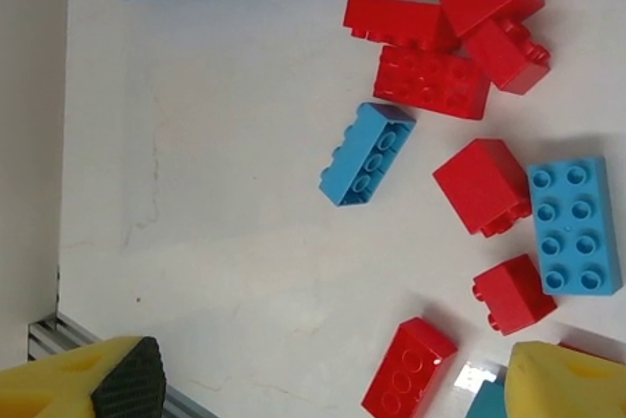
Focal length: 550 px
<question>Please estimate the real-world length of the light blue lego at pixel (568,190), taking its longest visible dimension. Measure in centimeters. Roughly is fine.</question>
<answer>6 cm</answer>
